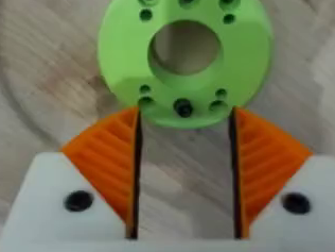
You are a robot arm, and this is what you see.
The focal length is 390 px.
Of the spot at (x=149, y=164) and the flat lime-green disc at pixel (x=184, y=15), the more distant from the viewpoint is the spot at (x=149, y=164).
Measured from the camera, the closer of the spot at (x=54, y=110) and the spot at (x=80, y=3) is the spot at (x=80, y=3).
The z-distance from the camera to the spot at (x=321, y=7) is 0.20 m.
